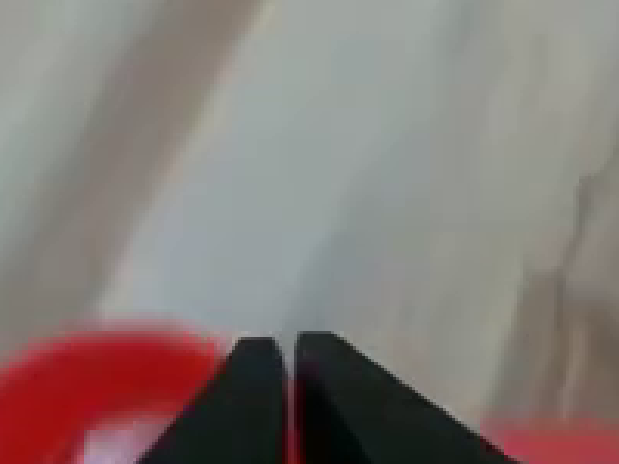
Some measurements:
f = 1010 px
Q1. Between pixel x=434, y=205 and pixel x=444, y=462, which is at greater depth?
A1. pixel x=434, y=205

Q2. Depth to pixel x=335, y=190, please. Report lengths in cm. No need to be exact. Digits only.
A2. 26

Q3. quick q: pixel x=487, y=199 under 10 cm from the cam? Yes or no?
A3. no

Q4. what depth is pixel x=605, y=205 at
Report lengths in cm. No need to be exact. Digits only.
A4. 26

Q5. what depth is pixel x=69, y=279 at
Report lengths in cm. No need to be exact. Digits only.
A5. 25

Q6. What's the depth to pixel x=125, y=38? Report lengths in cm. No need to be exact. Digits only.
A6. 27

